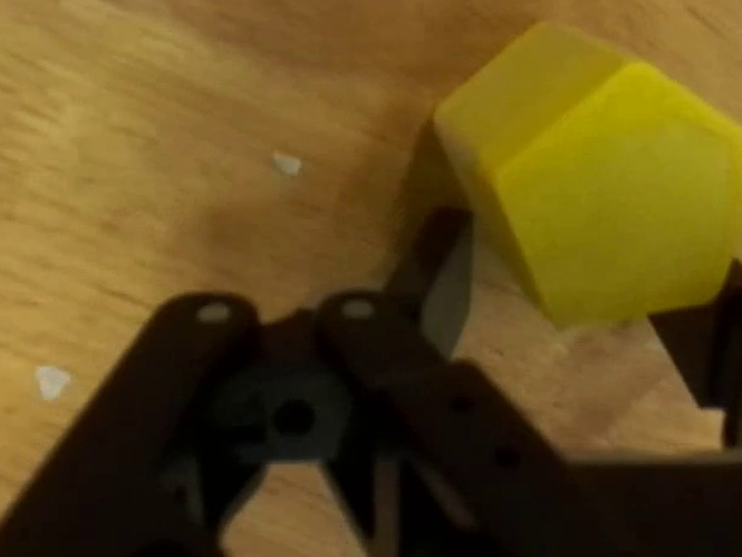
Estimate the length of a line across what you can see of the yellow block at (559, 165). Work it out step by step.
True size ≈ 5.4 cm
Opposite edges: (451, 94), (725, 275)
Size in pixels = √((725 - 451)² + (275 - 94)²) = 328 px
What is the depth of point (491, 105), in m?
0.143
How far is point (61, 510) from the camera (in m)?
0.085
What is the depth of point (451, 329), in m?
0.152
